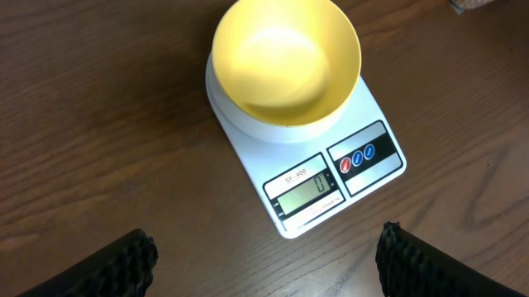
Query: Along the direction of approach, how far does the white scale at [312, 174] lie ahead of the tips (cm)? Answer in JSON.
Result: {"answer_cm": 15.5}
Query: What's the horizontal offset of the pale yellow bowl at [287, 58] from the tool tip in this view (cm)? Answer in JSON. Count left as positive.
Result: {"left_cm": -2.0}
Query: Looking at the image, is the white scale situated on the gripper's left or right? Answer in JSON.
Result: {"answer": "right"}
Query: how much further does the gripper need to advance to be level with the pale yellow bowl
[cm] Answer in JSON.
Result: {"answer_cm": 19.6}
